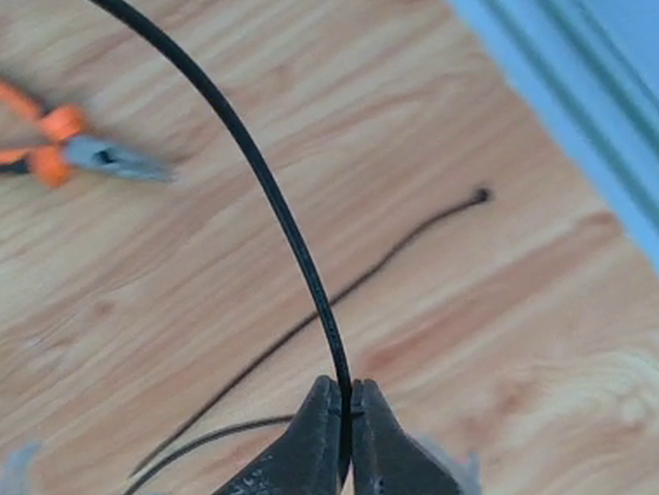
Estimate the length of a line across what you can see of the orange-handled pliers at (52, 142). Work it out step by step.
Physical span ≈ 4.6 cm
Opposite edges: (39, 180), (66, 105)
Apparent span = √((66 − 39)² + (180 − 105)²) = 80 px
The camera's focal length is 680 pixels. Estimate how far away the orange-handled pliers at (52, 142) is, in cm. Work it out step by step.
Distance from the camera = focal length × physical span ÷ apparent span = 680 × 4.6 ÷ 80 = 39.1 cm
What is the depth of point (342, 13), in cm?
39.3
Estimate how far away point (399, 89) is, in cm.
38.1
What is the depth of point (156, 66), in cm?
40.3
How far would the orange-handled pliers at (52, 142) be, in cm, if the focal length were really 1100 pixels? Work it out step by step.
Distance from the camera = focal length × physical span ÷ apparent span = 1100 × 4.6 ÷ 80 = 63.2 cm
